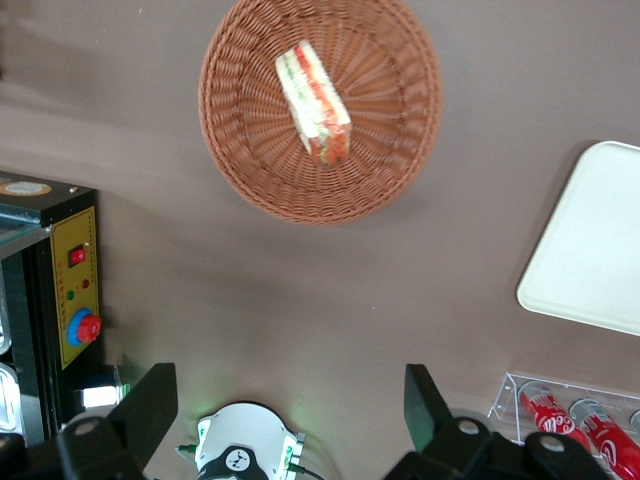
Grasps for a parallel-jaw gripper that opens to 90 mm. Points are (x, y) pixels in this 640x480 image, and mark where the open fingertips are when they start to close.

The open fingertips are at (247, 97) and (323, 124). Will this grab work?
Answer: No

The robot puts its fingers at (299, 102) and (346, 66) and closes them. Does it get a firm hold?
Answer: No

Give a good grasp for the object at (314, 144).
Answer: [[289, 123], [355, 103]]

